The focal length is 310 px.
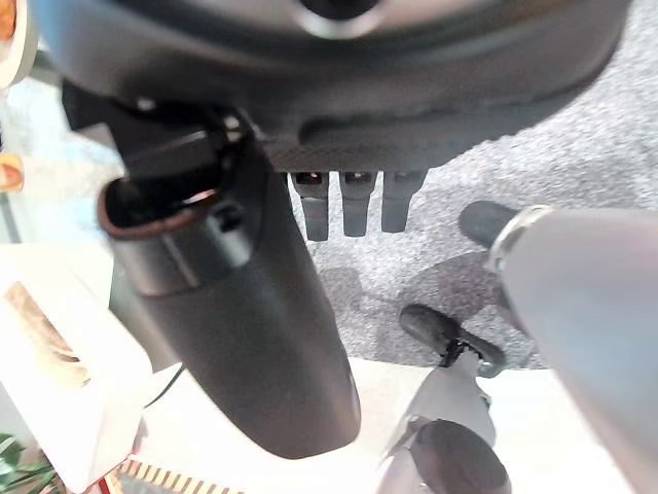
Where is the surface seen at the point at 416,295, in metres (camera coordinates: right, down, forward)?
(0.174, 0.080, 0.609)

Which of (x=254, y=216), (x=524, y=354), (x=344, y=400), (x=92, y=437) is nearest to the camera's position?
(x=254, y=216)

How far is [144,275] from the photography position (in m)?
0.062

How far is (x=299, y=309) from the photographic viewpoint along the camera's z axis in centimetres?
7.6

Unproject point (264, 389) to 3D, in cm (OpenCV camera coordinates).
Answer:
(-1.7, 3.5, 8.1)

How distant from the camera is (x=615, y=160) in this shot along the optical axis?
466 millimetres

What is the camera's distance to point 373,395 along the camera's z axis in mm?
691

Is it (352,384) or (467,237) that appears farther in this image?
(467,237)

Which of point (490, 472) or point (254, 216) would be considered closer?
point (254, 216)

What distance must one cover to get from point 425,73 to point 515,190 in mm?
566

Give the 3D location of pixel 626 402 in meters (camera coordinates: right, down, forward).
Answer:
(0.129, 0.064, 0.133)

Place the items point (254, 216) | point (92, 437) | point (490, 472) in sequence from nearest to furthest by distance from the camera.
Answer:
point (254, 216) → point (490, 472) → point (92, 437)

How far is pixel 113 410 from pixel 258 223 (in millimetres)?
474

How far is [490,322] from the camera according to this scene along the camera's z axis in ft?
1.826

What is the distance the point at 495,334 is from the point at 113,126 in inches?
24.67

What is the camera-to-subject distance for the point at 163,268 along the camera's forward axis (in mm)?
60

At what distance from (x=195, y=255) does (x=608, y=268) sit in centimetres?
19.8

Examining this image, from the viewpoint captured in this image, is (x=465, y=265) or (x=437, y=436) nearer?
(x=437, y=436)

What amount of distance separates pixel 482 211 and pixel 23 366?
2.836ft

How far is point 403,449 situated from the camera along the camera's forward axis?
0.275 m

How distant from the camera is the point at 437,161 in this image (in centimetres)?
7.7

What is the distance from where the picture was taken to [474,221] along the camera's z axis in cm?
53.7

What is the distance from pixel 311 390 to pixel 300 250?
0.041 meters
